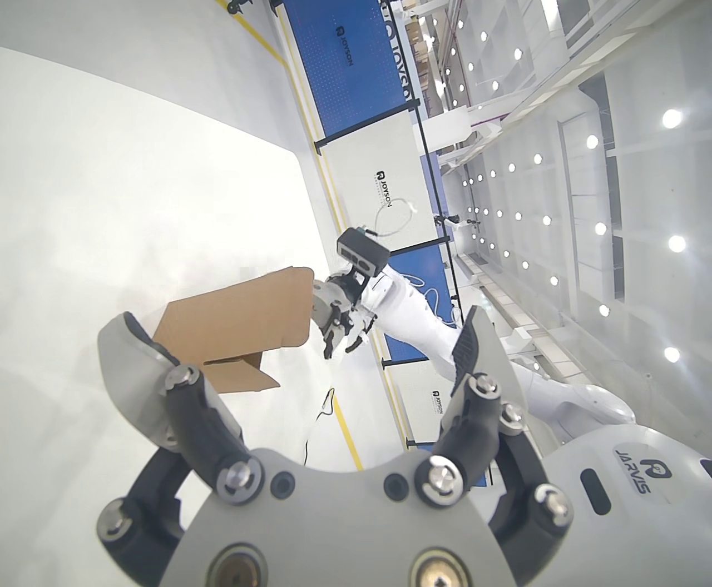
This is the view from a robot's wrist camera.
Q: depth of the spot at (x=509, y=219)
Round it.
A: approximately 629 centimetres
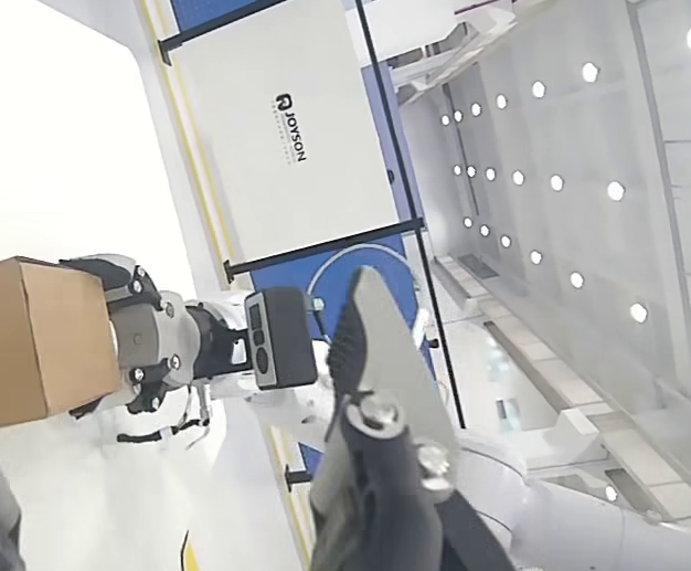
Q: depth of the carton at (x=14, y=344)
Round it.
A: approximately 23 centimetres
